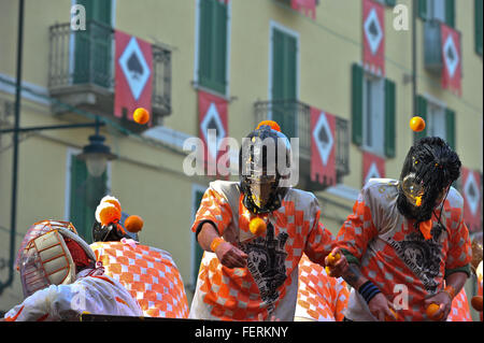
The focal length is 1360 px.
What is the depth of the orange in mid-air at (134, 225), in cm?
529.5
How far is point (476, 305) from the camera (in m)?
5.25
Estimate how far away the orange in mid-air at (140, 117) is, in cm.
521.1
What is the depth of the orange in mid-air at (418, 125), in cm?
519.5
